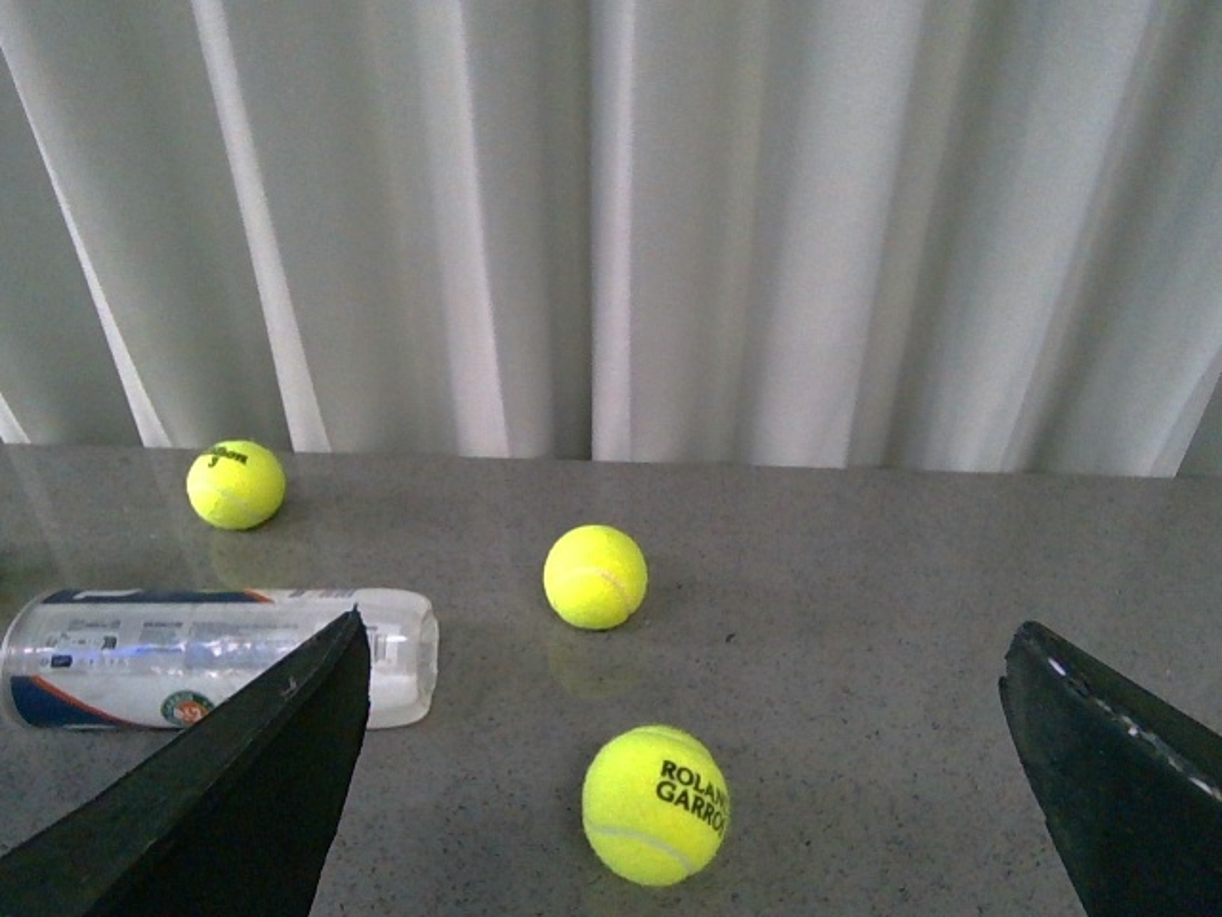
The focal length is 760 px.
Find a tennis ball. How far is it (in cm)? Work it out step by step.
Location: (655, 793)
Endpoints: (619, 736), (688, 874)
Size in the image = sqrt((688 - 619)**2 + (874 - 736)**2) = 154 px
Real size ~ 6.5 cm
Depth = focal length * real size / size in the image = 760 * 6.5 / 154 = 32.1 cm
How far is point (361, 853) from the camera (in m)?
0.36
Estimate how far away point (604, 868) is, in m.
0.36
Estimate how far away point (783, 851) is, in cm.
36.7
